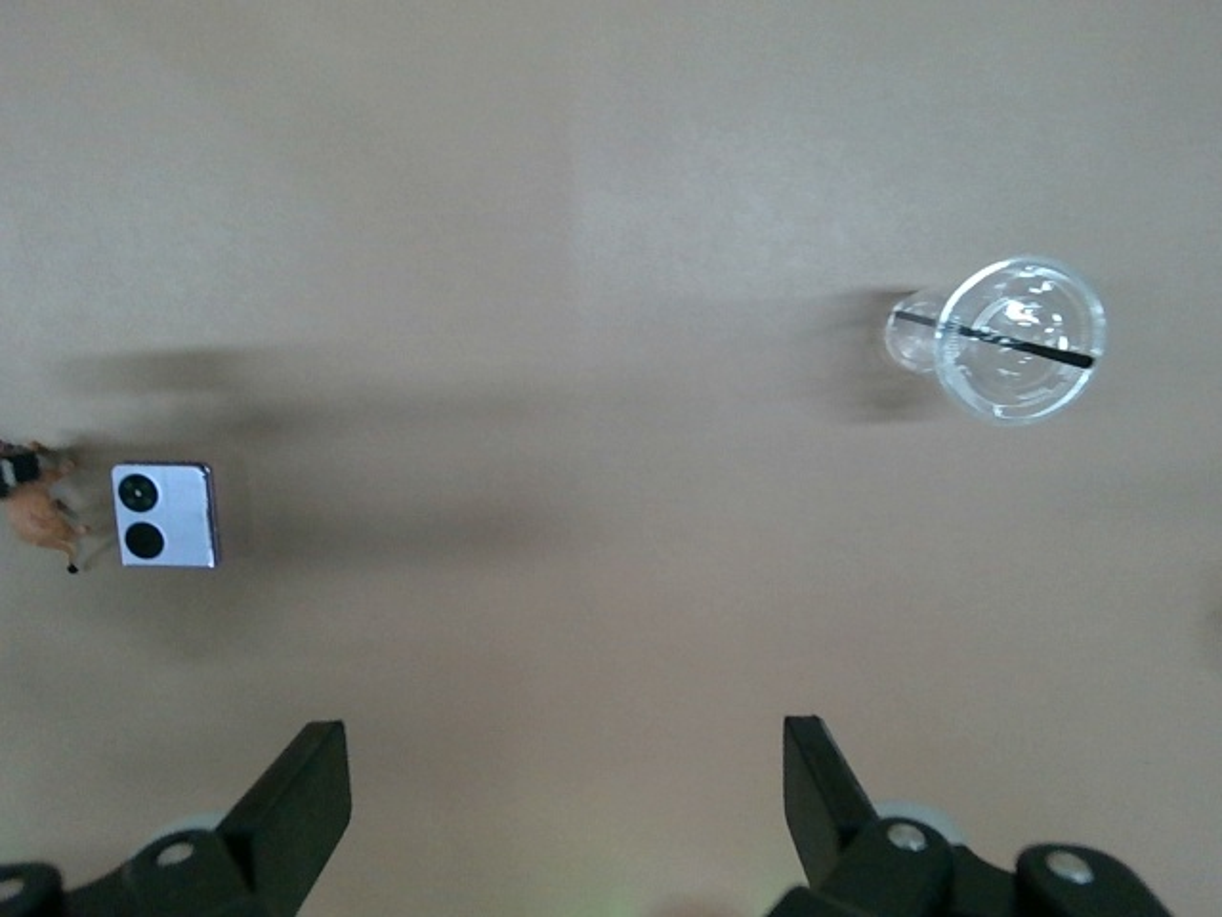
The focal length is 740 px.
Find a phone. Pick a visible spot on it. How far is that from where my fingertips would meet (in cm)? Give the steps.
Where the fingertips would meet: at (567, 730), depth ≈ 16.4 cm
Phone: at (163, 497), depth ≈ 58.3 cm
Forward = object depth - fingertip depth = 58.3 - 16.4 = 41.9 cm
Right of the fingertips ≈ -34.9 cm
Down from the fingertips ≈ -3.1 cm
Total distance = √(forward² + right² + down²) = √(41.9² + (-34.9)² + (-3.1)²) = 54.6 cm
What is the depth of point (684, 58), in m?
0.524
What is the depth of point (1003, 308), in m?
0.426
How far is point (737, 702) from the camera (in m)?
0.632
